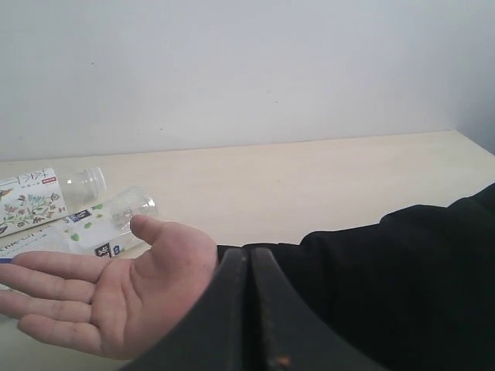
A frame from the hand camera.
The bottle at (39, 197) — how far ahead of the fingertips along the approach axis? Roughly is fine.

approx. 0.32 meters

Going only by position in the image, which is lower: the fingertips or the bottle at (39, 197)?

the fingertips

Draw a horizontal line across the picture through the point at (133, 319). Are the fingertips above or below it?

above

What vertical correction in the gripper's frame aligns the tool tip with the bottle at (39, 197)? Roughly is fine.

0.12 meters down

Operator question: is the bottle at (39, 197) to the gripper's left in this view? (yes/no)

yes

